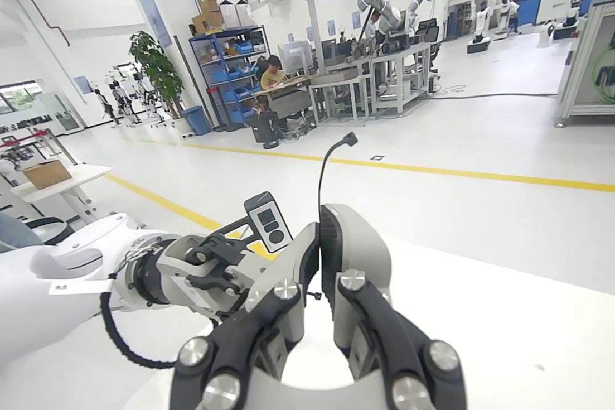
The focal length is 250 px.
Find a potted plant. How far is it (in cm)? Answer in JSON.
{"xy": [147, 52], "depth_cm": 451.0}
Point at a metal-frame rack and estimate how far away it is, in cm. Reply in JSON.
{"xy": [223, 54], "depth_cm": 454.9}
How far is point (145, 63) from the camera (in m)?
4.575
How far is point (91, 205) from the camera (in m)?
2.200
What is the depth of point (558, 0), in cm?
454.6
